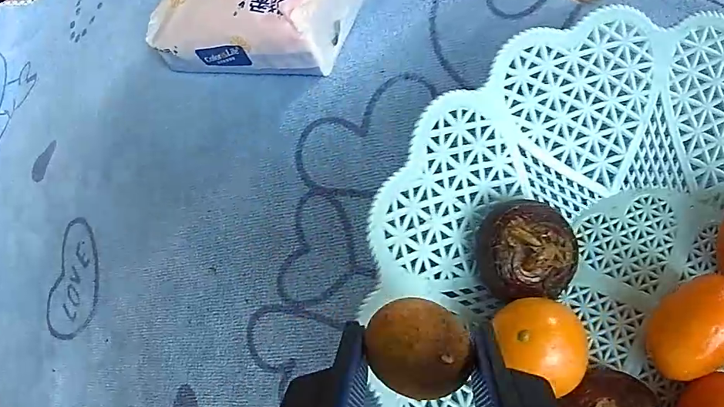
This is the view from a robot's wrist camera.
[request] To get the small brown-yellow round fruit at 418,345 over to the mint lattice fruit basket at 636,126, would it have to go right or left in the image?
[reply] Right
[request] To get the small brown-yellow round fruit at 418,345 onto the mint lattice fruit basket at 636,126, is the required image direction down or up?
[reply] Up
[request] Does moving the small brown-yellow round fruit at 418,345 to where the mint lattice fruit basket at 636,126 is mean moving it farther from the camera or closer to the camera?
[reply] Farther
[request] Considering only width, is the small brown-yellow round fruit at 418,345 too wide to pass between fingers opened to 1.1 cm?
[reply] Yes
